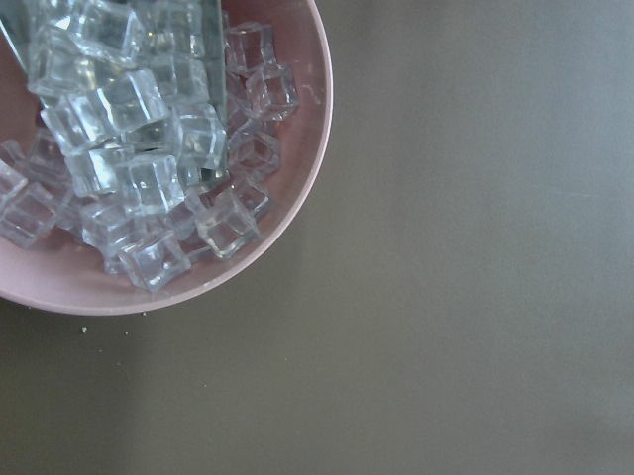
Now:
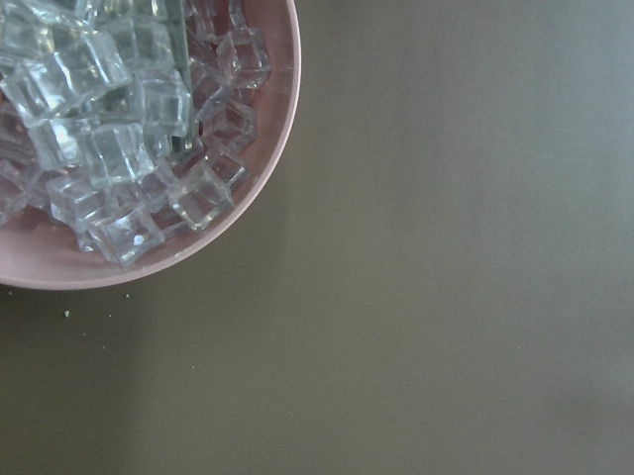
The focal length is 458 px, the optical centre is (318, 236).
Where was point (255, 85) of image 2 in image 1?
[280, 117]
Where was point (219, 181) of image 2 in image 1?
[245, 211]
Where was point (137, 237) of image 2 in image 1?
[166, 265]
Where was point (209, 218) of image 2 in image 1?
[234, 246]
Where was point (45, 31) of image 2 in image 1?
[85, 62]
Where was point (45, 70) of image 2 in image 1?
[86, 102]
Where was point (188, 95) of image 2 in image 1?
[223, 132]
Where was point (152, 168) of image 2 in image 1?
[182, 198]
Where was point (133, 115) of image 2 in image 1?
[166, 146]
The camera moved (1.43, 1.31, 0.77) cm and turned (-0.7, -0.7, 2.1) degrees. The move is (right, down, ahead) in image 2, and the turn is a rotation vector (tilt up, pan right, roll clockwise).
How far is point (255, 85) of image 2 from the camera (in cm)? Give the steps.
In image 1: (280, 117)
Lens distortion: small
With the camera's turn undone = (280, 117) rotated by (0.7, 0.7, -2.1) degrees = (281, 113)
Parallax in y = 113 - 85 = 28 px
Pixels from centre = 113 - 236 = -123 px
Depth = (focal length * move down - pixels from centre * move ahead) / parallax = (458 * 1.31 - (-123) * 0.77) / 28 = (599.98 - (-94.71)) / 28 = 694.69 / 28 = 24.8 cm
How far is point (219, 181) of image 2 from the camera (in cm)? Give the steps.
In image 1: (245, 211)
Lens distortion: small
With the camera's turn undone = (245, 211) rotated by (0.7, 0.7, -2.1) degrees = (250, 208)
Parallax in x = 250 - 219 = 31 px
Pixels from centre = 250 - 318 = -68 px
Depth = (focal length * move right - pixels from centre * move ahead) / parallax = (458 * 1.43 - (-68) * 0.77) / 31 = (654.94 - (-52.36)) / 31 = 707.3 / 31 = 22.8 cm
